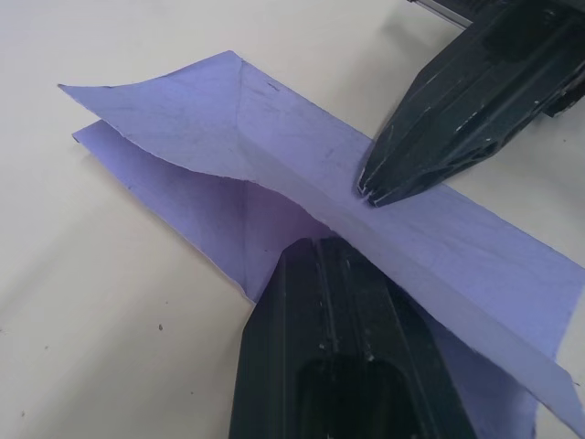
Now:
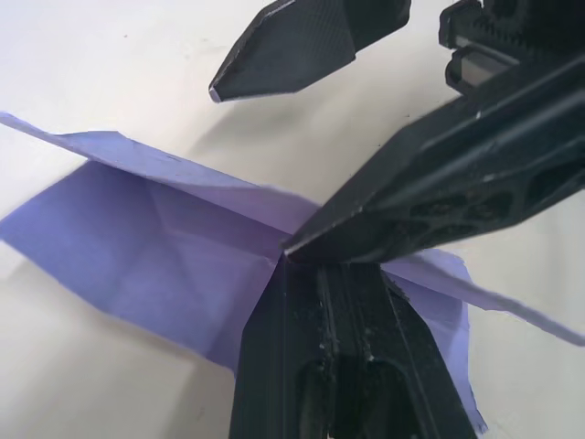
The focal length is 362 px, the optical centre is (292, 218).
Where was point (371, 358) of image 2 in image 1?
on the gripper
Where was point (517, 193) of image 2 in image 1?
on the gripper
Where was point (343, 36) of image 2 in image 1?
out of view
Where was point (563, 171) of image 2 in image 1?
on the gripper
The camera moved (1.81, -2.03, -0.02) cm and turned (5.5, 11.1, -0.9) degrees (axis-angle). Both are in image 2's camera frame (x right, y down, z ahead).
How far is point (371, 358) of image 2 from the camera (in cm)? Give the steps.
Same point in image 1: it moves with the camera, so can't triangulate
Depth ≈ 5.6 cm
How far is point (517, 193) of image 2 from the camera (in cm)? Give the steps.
Same point in image 1: it moves with the camera, so can't triangulate
Depth ≈ 6.1 cm
